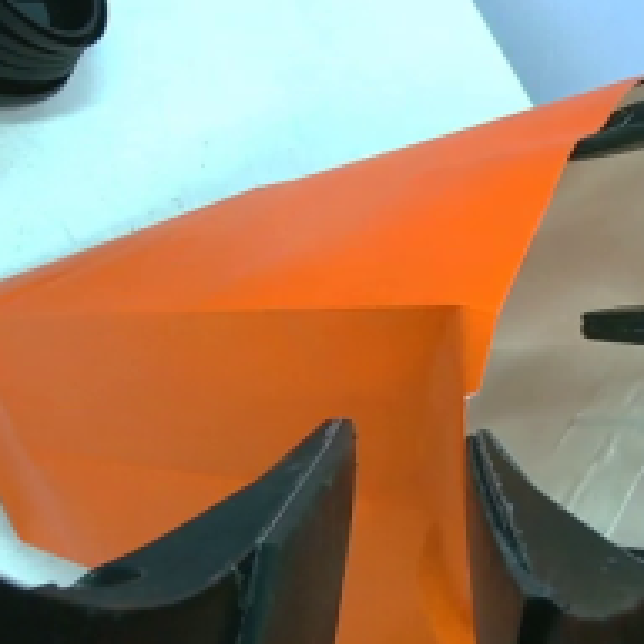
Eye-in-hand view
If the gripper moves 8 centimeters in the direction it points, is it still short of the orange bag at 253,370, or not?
No
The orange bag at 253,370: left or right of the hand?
left
